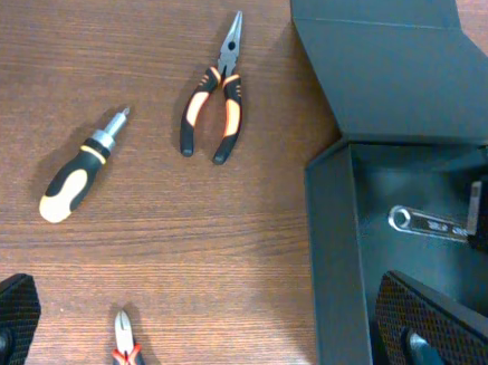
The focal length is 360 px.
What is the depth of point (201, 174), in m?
0.337
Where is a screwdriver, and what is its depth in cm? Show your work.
Pixel: (68, 188)
Edge pixels: (45, 219), (128, 108)
Apparent size = √((128 − 45)² + (219 − 108)²) = 139 px
Real size ≈ 11.9 cm
Distance from the camera = focal length × real size ÷ apparent size = 360 × 11.9 ÷ 139 = 30.8 cm
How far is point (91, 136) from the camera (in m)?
0.312
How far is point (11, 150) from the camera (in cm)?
32.2
